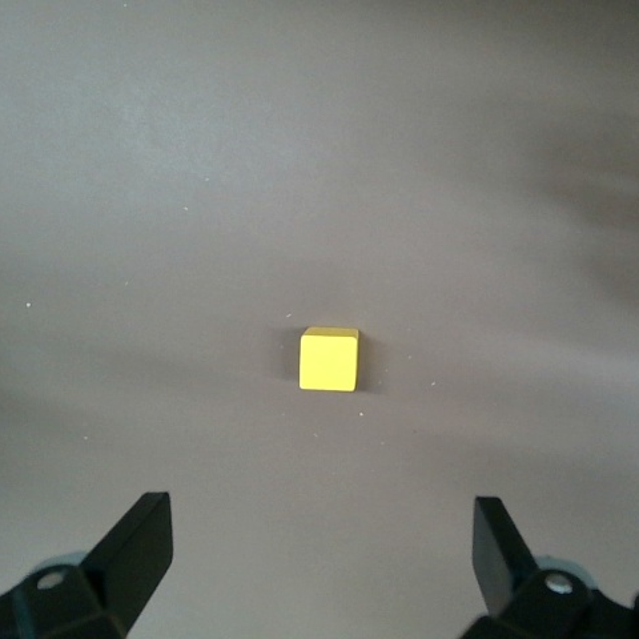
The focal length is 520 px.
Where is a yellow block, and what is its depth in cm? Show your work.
Pixel: (326, 349)
Opposite edges: (300, 359), (357, 359)
Size in pixels = 357 − 300 = 57 px
Real size ≈ 5.1 cm
Depth = focal length × real size ÷ size in pixels = 520 × 5.1 ÷ 57 = 46.5 cm
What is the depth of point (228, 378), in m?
0.52
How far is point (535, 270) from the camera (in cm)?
48.4
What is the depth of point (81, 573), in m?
0.11
